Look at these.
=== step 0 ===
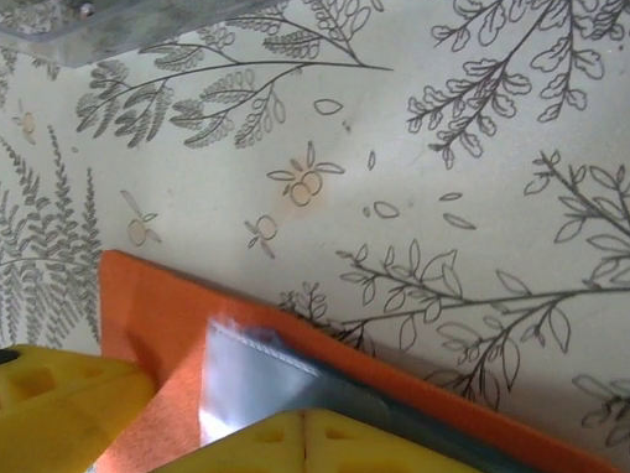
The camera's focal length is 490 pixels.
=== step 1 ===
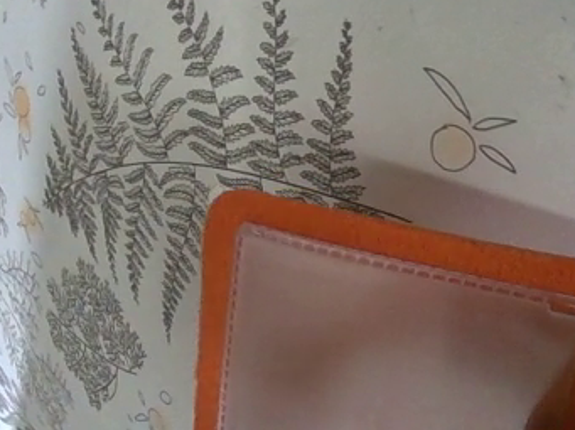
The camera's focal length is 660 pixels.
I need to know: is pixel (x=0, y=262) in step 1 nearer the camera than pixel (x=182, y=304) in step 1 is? no
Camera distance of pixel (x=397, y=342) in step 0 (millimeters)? 94
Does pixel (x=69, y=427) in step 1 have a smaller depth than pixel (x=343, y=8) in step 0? no
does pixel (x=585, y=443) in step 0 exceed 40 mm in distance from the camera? yes
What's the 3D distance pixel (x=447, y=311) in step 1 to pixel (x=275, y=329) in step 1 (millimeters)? 30
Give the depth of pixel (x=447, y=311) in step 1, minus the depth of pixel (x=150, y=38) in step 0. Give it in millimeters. -34
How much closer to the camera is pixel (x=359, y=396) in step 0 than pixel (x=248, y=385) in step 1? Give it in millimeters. 26
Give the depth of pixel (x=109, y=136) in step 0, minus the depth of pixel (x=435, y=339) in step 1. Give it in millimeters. 50
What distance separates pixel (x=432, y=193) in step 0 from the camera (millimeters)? 86
